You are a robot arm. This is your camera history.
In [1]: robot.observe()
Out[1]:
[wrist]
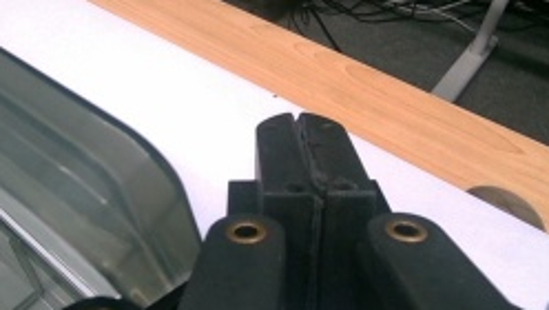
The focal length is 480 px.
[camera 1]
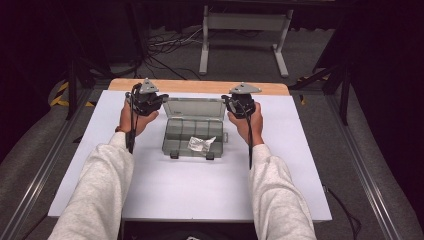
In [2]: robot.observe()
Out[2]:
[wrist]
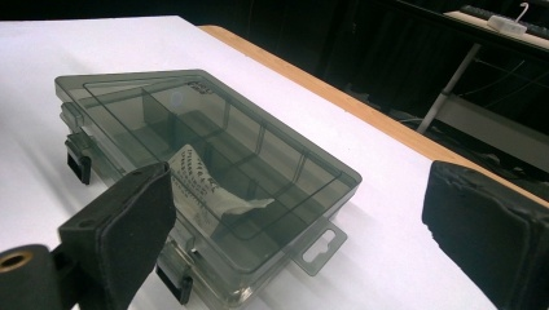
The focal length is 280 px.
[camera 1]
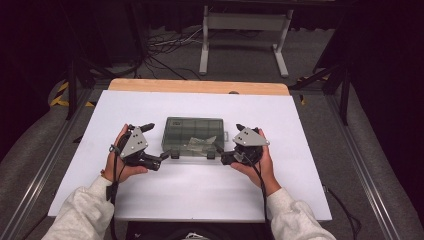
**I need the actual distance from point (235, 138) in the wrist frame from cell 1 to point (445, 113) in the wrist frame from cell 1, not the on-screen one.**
Roughly 0.163 m.

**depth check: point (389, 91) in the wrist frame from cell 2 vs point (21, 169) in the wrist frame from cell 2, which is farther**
Point (389, 91) in the wrist frame from cell 2.

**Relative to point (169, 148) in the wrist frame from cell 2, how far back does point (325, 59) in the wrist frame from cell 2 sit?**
Roughly 1.237 m.

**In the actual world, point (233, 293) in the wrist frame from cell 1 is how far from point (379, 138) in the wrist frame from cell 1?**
Roughly 0.283 m.

